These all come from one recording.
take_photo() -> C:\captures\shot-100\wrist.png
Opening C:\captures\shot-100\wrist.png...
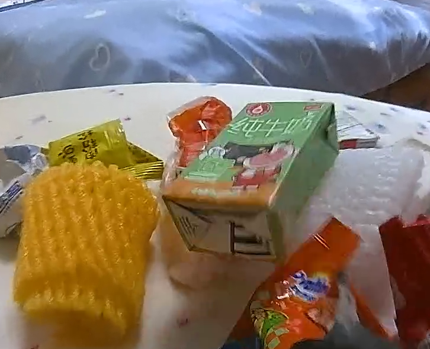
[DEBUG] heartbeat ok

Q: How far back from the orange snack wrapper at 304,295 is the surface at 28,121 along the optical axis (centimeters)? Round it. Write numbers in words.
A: Twenty-three centimetres
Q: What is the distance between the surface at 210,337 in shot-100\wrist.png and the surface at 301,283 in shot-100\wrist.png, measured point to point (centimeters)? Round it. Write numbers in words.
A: Six centimetres
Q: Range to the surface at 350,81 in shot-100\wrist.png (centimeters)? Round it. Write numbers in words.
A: Eighty-two centimetres
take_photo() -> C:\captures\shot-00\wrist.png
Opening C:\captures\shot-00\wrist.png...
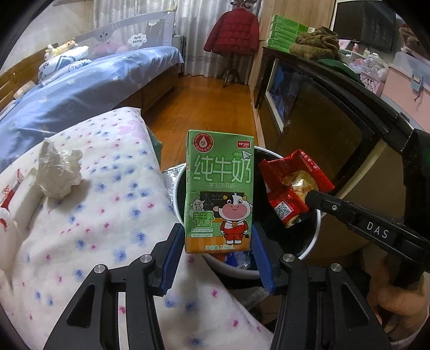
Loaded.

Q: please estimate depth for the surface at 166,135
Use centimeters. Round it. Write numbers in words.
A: One hundred one centimetres
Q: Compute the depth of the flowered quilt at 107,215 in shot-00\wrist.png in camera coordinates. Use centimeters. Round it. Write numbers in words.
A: Fourteen centimetres
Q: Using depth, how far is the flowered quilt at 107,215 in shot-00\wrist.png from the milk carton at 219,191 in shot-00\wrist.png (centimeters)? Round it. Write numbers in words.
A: Twelve centimetres
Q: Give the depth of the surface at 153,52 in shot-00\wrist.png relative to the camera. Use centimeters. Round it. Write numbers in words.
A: Ninety centimetres
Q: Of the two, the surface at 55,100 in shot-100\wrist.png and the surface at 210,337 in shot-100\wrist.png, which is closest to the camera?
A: The surface at 210,337 in shot-100\wrist.png
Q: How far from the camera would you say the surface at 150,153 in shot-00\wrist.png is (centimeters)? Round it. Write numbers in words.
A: Twenty-one centimetres
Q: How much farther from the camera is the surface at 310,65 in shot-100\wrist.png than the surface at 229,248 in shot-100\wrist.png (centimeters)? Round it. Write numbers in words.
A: Fifty-three centimetres
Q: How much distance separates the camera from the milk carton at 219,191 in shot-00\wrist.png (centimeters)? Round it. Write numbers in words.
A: Eleven centimetres
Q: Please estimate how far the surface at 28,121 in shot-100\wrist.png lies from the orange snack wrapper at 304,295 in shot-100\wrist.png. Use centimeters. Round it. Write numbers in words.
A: Thirty-three centimetres
